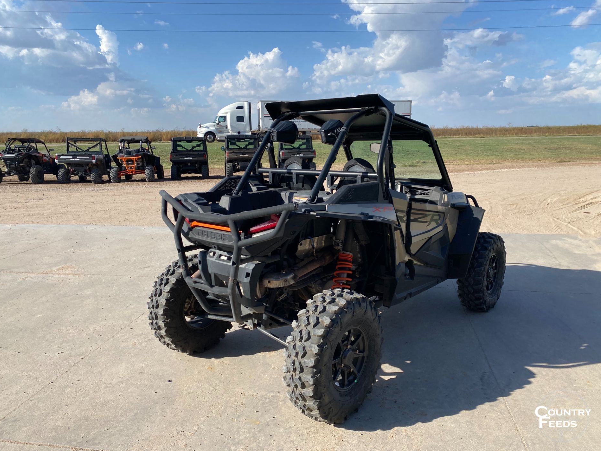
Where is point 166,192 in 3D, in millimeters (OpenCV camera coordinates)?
(-921, -226, 3193)

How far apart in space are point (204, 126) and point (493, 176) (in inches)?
945

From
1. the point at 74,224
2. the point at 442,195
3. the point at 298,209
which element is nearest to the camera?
the point at 298,209

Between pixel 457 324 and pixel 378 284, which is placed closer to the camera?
pixel 378 284

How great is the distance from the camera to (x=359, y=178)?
3608mm

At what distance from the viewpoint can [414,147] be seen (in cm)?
460

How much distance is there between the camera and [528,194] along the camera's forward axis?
13.2 m

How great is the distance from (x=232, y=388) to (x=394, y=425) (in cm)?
119

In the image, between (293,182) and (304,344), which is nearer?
(304,344)

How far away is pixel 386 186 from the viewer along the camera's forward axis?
355cm

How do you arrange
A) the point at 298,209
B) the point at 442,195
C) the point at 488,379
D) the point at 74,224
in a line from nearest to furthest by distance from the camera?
the point at 298,209 → the point at 488,379 → the point at 442,195 → the point at 74,224

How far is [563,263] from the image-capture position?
663 centimetres

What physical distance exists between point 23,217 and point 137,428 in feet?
31.1

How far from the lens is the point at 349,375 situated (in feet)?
10.3

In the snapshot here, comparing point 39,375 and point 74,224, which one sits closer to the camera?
point 39,375

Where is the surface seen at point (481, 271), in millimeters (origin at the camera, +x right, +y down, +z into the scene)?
(1827, 462, 4704)

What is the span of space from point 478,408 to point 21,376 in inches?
132

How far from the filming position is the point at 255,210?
10.3 ft

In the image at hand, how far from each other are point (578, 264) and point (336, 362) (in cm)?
517

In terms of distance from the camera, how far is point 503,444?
2759mm

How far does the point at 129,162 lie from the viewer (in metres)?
19.1

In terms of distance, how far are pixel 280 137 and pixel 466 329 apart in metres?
2.54

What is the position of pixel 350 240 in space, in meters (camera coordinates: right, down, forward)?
(0.38, 0.12, 3.59)
